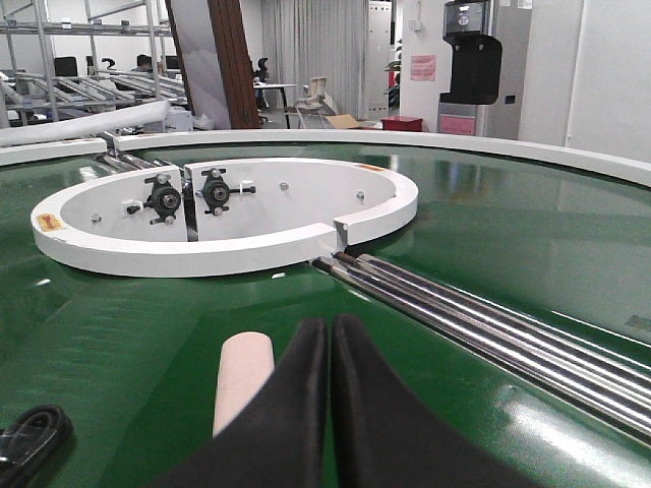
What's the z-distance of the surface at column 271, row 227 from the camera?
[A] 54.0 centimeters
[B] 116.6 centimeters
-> [B]
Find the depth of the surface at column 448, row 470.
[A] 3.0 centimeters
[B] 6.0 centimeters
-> [B]
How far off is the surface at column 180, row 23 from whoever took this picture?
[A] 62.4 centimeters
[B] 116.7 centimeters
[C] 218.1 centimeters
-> [C]
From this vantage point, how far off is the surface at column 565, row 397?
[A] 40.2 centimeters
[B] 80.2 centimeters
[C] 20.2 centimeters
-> [A]
